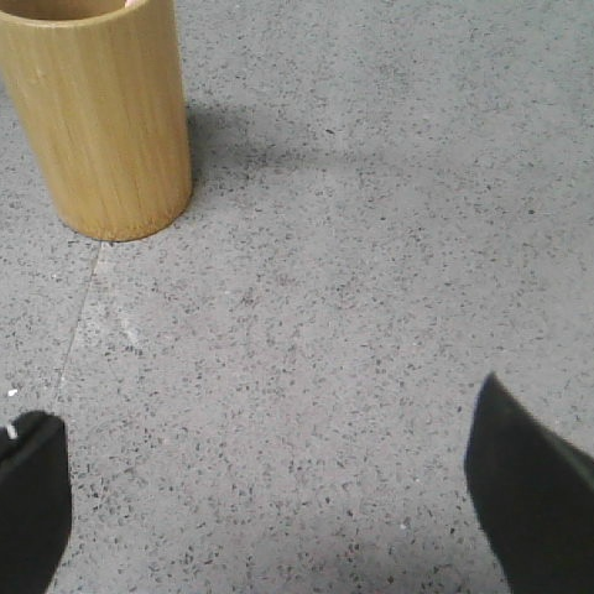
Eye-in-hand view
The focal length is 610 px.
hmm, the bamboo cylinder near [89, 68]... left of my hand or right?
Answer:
left
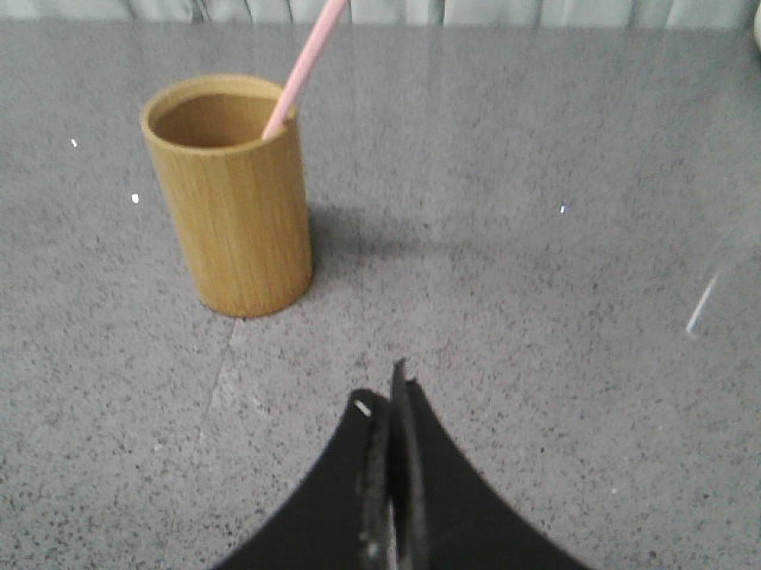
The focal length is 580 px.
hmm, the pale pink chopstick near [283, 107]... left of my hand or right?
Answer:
left
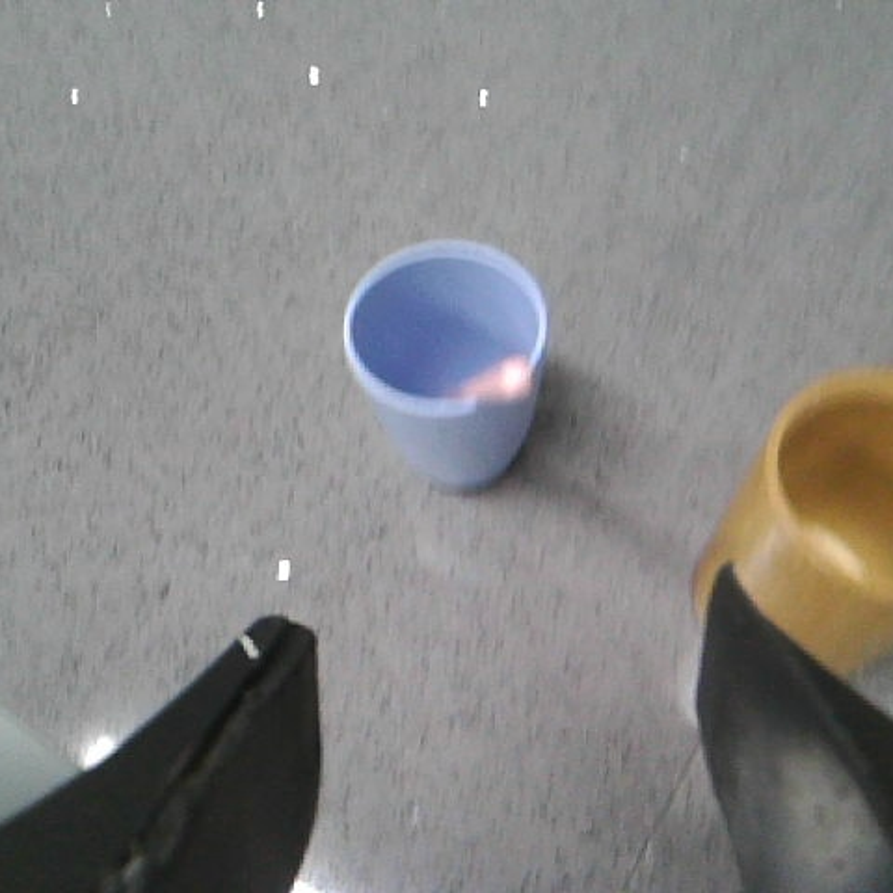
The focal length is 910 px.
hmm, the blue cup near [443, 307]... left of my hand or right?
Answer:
left
